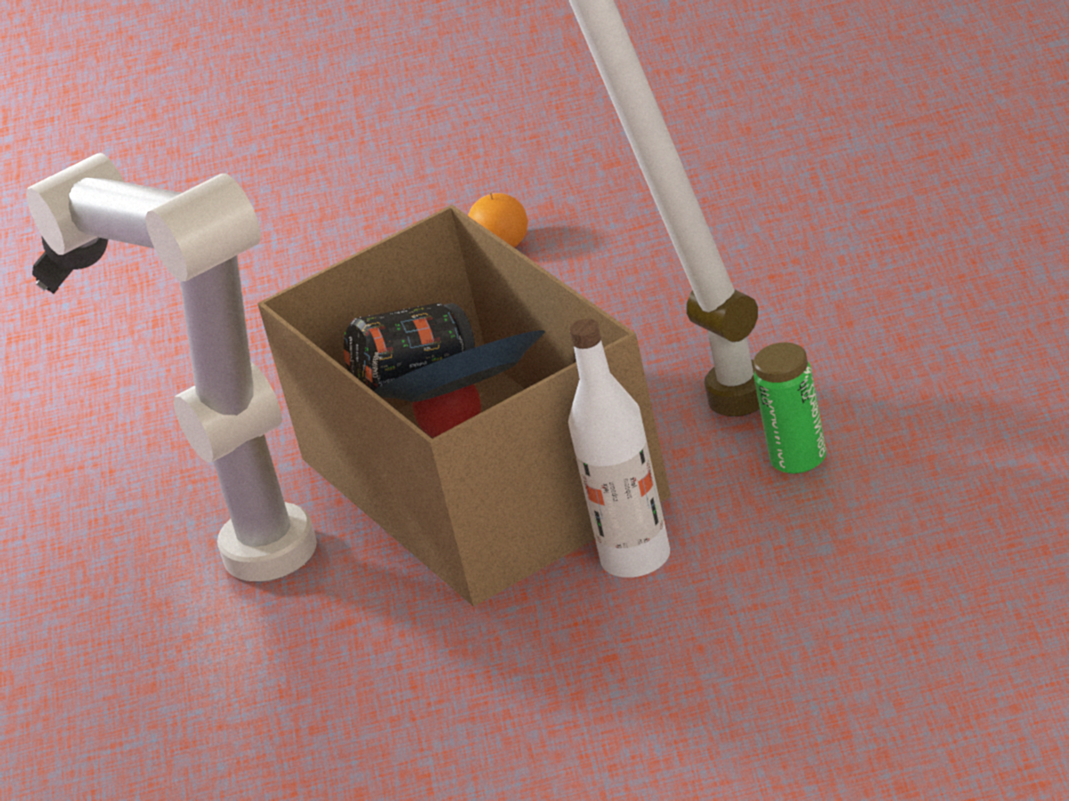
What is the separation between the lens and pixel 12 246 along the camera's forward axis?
4.533 m

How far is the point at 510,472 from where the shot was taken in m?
3.684

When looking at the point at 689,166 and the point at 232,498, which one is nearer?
the point at 232,498

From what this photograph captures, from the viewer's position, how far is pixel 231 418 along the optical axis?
3.728 m

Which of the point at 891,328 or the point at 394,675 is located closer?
the point at 394,675

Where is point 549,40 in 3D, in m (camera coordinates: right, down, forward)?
(0.020, -0.485, 4.701)

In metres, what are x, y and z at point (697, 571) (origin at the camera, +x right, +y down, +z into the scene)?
(0.173, 0.182, 3.708)

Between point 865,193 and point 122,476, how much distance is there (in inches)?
37.84

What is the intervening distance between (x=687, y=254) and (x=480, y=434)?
0.333 metres

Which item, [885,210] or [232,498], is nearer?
[232,498]

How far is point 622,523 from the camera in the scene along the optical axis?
3.680 meters

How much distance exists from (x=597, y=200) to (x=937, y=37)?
0.519 meters

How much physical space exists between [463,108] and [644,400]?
0.960 m

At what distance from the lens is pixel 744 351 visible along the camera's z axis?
3.892m

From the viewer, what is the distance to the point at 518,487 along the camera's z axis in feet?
12.134

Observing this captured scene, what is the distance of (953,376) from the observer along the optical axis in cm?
390.4

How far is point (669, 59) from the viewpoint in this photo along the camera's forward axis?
4598 millimetres
